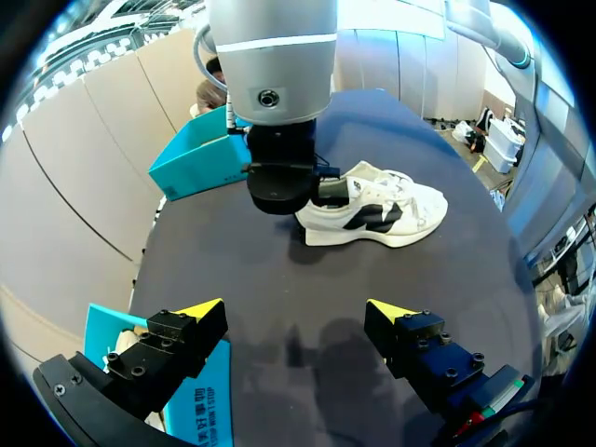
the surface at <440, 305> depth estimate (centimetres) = 24
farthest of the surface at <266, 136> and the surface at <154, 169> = surface at <154, 169>
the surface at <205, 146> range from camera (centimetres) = 42
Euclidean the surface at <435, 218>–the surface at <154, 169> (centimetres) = 70
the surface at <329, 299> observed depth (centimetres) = 29
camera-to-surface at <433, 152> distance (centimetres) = 44
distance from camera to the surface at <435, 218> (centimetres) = 29
